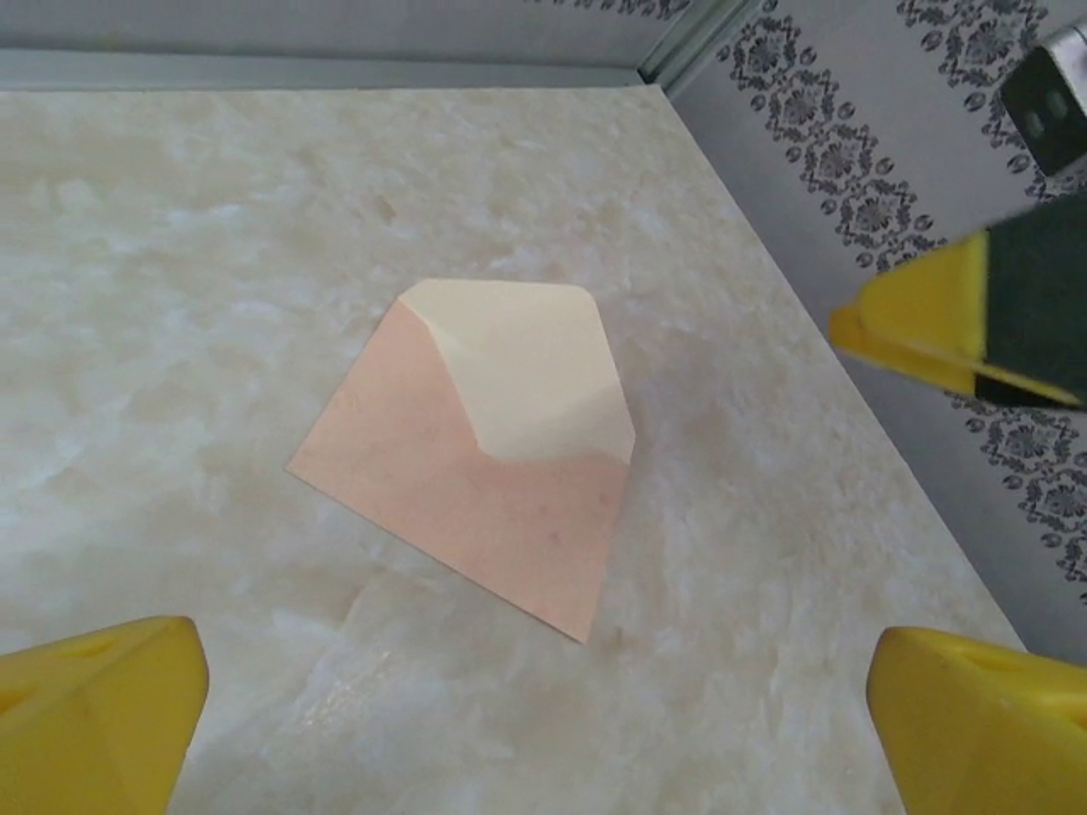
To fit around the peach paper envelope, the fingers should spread 6.3 in.
